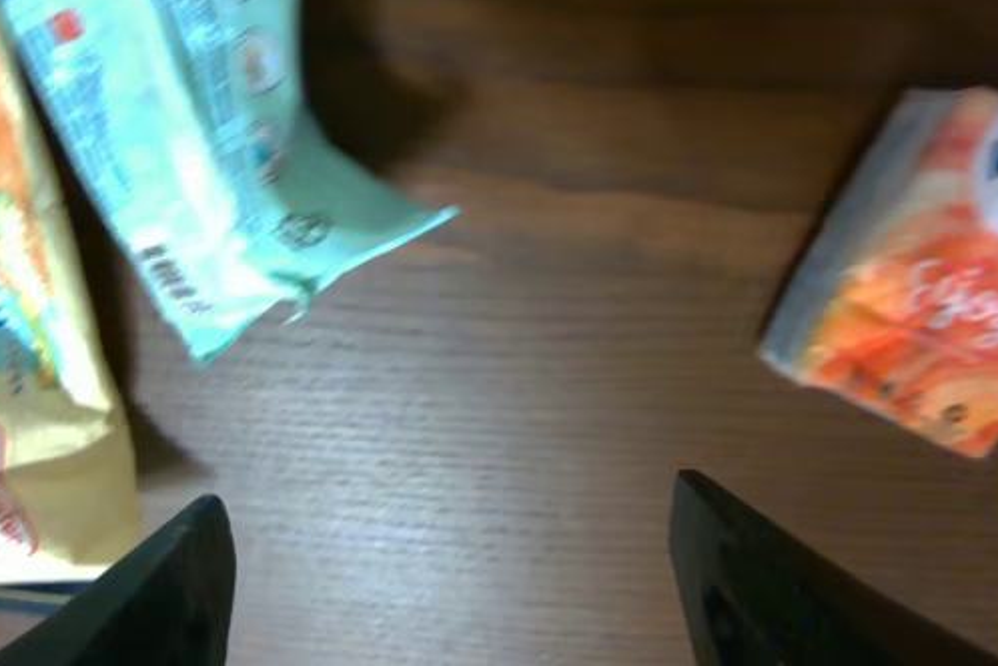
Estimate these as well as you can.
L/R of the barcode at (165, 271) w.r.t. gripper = Left.
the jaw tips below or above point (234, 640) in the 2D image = Above.
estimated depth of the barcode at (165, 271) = 147 mm.
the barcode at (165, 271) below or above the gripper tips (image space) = Above.
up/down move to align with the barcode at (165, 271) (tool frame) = 16 mm up.
